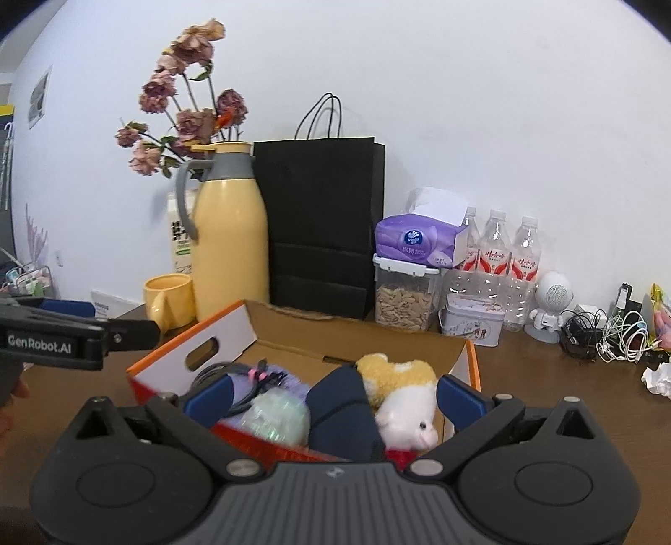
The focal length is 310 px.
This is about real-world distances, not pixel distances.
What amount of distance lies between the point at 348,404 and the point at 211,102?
30.98 inches

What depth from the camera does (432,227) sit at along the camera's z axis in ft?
1.500

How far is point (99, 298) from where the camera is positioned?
104.8 cm

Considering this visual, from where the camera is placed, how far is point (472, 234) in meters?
0.528

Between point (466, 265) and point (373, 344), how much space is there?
0.265m

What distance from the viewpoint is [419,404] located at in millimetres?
279

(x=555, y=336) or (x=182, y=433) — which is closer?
(x=182, y=433)

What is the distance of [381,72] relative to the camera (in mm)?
503

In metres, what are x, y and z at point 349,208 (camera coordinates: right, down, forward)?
(0.021, -0.160, 0.515)

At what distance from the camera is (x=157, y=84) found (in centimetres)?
38.0

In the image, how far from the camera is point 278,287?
0.616 m

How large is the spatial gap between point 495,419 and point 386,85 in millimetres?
643

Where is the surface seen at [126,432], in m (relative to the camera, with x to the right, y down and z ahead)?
(-0.053, 0.033, 0.060)

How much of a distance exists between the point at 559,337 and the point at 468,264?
25.3 centimetres

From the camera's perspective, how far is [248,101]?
0.606 metres

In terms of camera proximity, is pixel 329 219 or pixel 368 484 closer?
pixel 368 484

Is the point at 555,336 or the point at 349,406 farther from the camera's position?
the point at 555,336
